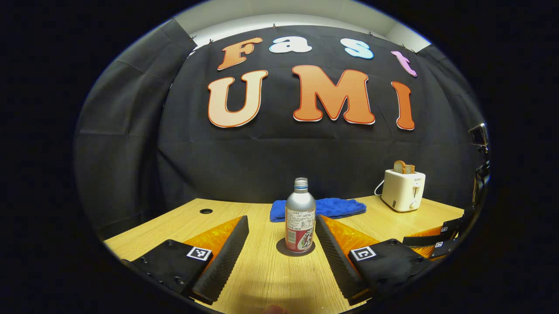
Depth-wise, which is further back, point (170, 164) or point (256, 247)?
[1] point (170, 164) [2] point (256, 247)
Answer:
1
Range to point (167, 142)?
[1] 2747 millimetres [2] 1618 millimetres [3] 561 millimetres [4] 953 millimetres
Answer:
3
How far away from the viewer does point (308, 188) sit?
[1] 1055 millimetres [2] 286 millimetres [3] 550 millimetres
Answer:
3
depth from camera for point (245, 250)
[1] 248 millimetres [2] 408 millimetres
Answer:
1
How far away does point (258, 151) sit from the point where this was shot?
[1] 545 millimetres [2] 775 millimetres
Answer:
1
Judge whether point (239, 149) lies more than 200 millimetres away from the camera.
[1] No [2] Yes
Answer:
2
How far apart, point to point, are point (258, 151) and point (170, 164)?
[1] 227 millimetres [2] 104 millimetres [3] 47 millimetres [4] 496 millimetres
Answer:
4
